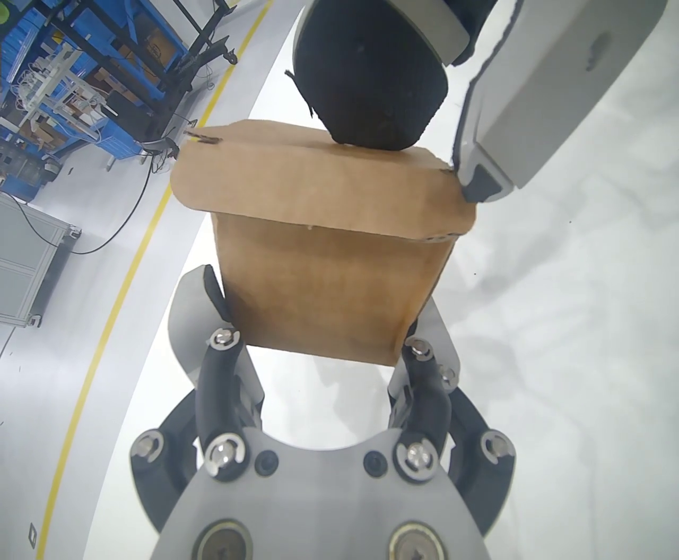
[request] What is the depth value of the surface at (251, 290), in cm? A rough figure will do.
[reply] About 10 cm.
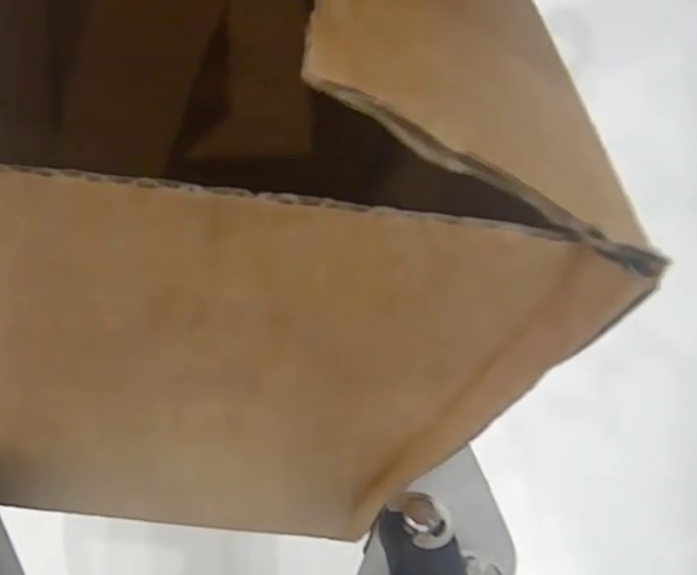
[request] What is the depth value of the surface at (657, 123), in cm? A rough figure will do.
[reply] About 29 cm.
